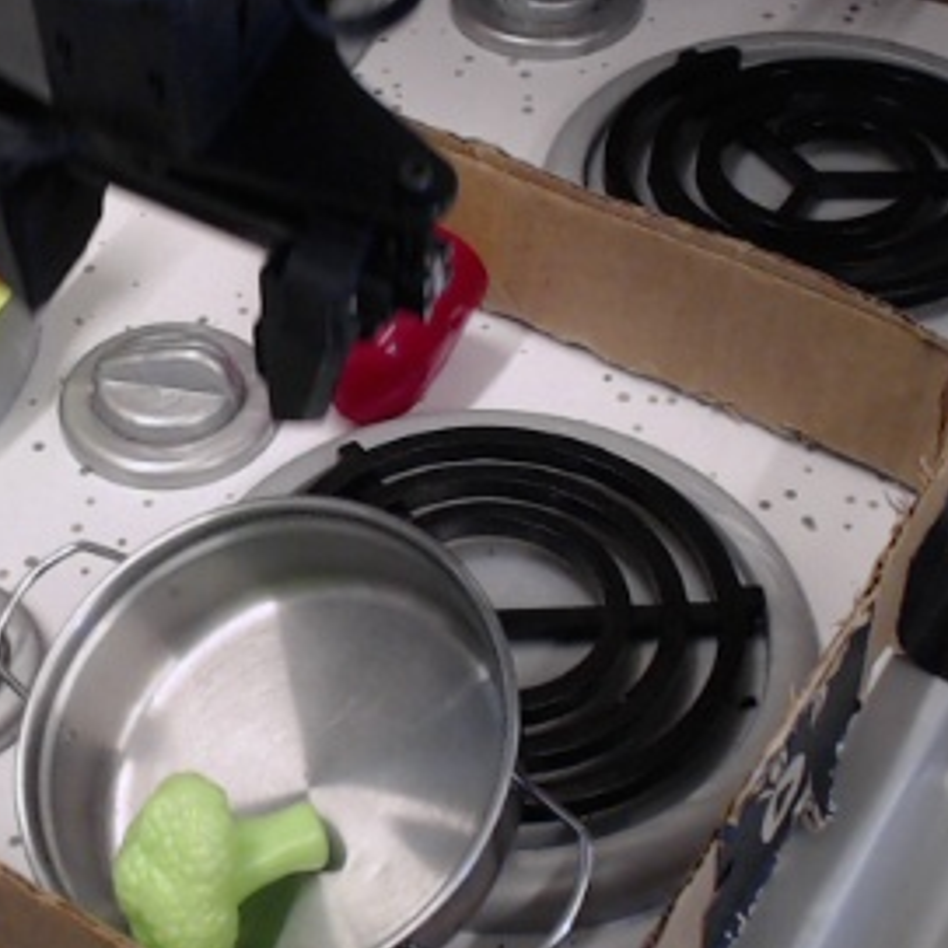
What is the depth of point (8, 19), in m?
0.34
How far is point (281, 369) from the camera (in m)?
0.36
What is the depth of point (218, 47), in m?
0.31
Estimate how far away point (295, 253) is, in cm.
33.1
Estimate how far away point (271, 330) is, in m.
0.35
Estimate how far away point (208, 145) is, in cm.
32.5
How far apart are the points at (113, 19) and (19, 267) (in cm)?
8.2
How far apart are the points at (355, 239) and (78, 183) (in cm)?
7.5
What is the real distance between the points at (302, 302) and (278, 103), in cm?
3.1
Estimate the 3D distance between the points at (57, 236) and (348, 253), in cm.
7.6
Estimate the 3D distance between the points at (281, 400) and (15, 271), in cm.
5.5
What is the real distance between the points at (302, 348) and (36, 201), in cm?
6.0
